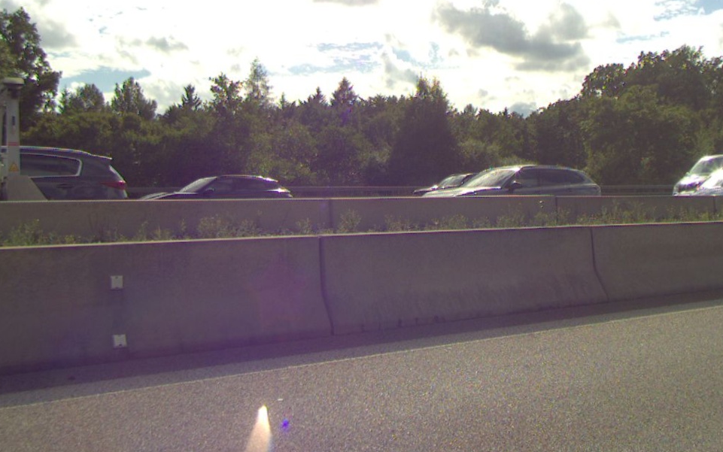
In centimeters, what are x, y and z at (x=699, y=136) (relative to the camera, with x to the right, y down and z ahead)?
(2483, -642, 5520)

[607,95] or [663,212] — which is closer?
[663,212]

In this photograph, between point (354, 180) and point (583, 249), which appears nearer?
point (583, 249)

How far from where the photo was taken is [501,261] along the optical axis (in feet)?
25.6

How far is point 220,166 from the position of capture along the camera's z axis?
116 feet

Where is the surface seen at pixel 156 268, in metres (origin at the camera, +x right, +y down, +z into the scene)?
(-1.60, 0.31, 5.78)

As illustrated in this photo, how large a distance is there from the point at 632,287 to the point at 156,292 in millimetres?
5489

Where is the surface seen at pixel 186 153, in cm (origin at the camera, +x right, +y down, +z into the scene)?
(-816, -327, 3395)

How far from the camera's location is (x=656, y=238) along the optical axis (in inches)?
360

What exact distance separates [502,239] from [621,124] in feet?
165

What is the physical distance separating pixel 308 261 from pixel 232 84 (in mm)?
30669

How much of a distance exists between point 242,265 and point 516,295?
9.74 ft

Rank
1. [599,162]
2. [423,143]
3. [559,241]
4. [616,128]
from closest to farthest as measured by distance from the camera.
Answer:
1. [559,241]
2. [423,143]
3. [599,162]
4. [616,128]

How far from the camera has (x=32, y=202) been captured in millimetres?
6453

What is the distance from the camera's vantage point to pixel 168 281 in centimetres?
584

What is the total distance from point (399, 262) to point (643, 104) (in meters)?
53.6

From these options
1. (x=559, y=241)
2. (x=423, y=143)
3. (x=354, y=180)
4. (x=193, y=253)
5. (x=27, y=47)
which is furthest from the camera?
(x=27, y=47)

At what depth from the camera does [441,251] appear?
736 cm

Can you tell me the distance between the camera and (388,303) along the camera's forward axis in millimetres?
6819

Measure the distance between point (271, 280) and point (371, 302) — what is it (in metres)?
0.98

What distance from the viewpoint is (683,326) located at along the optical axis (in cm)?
689

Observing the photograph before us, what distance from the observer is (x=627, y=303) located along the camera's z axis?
7.95 m

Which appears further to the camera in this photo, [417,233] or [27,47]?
[27,47]
